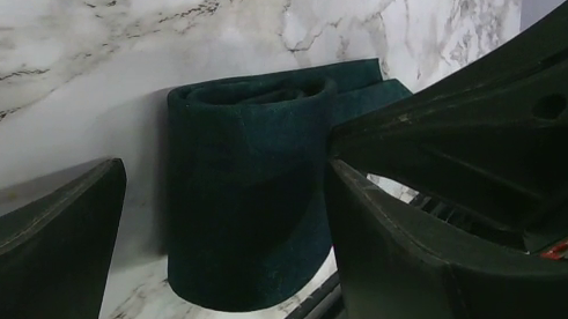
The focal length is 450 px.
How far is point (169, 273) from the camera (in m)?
0.170
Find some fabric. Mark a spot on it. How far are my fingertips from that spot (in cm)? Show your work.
Where the fingertips would meet: at (220, 170), depth ≈ 14.9 cm
Fabric: at (249, 234), depth ≈ 15.3 cm
Forward = object depth - fingertip depth = 15.3 - 14.9 = 0.4 cm
Right of the fingertips ≈ 0.9 cm
Down from the fingertips ≈ 2.2 cm
Total distance = √(forward² + right² + down²) = √(0.4² + 0.9² + 2.2²) = 2.4 cm
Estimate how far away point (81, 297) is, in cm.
11.1
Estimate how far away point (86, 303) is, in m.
0.114
